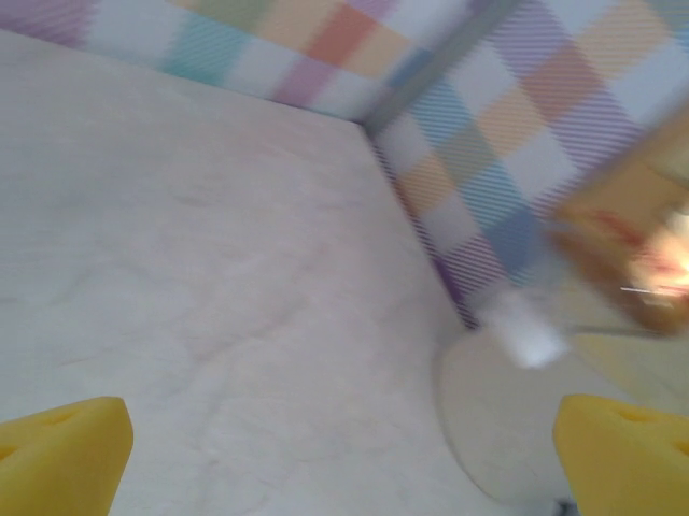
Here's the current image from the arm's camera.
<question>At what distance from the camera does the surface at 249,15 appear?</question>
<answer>It's roughly 49.5 cm from the lens.</answer>
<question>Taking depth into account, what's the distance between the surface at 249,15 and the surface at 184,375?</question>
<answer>I'd say 41.3 cm.</answer>
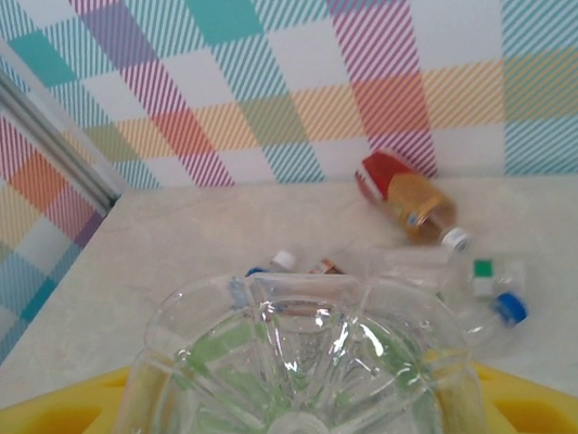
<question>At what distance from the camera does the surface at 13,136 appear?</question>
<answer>It's roughly 76.5 cm from the lens.</answer>
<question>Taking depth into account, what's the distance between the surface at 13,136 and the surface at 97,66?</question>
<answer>I'd say 24.9 cm.</answer>
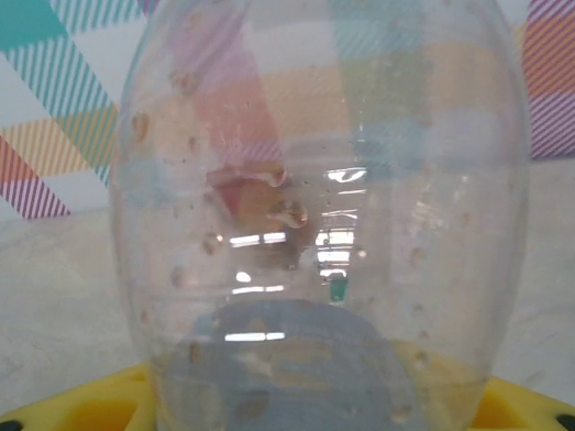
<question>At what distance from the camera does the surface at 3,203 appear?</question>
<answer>It's roughly 64.6 cm from the lens.</answer>
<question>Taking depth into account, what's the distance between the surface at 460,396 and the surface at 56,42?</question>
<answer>I'd say 49.8 cm.</answer>
